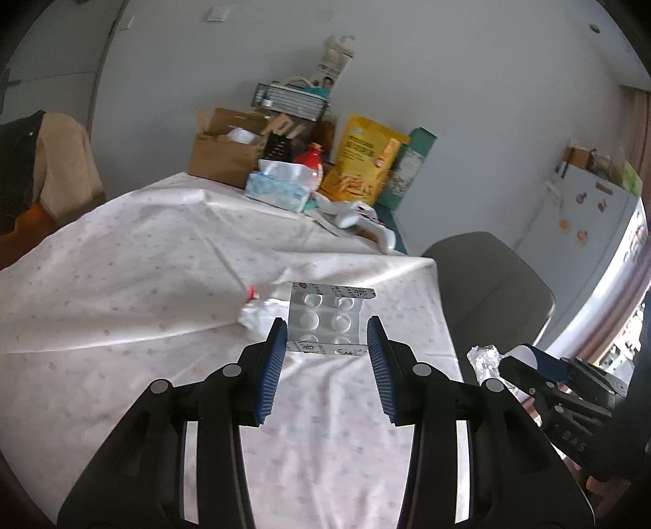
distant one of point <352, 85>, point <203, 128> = point <352, 85>
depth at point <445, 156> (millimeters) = 908
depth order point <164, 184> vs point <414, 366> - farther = point <164, 184>
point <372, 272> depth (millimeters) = 451
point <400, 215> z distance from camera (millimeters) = 1049
